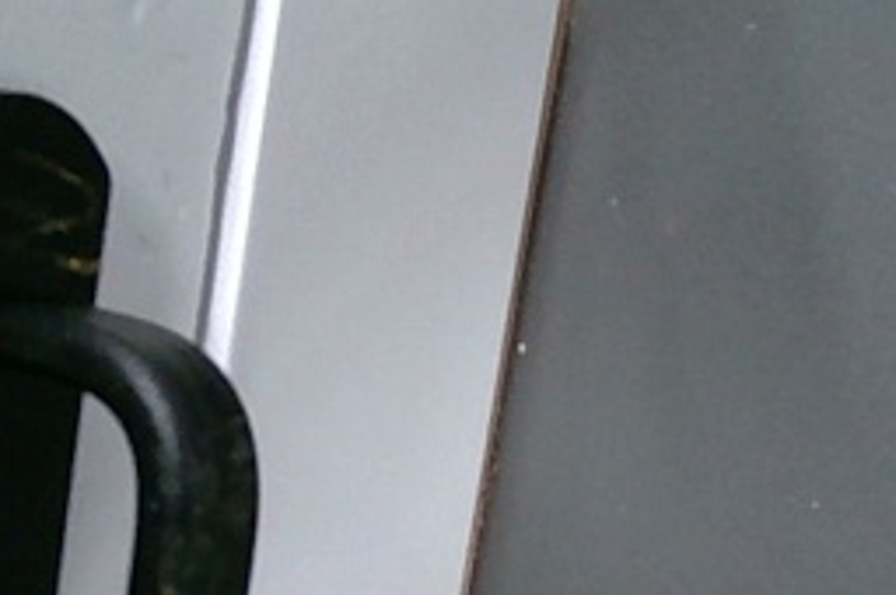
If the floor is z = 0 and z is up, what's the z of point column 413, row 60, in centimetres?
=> 7.1 centimeters
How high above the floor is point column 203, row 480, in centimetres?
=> 16.1 centimeters
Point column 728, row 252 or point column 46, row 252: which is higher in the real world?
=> Point column 46, row 252
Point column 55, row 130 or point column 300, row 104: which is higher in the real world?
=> Point column 55, row 130
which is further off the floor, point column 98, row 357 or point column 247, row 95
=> Point column 98, row 357
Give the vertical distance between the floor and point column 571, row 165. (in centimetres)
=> 0.0 centimeters
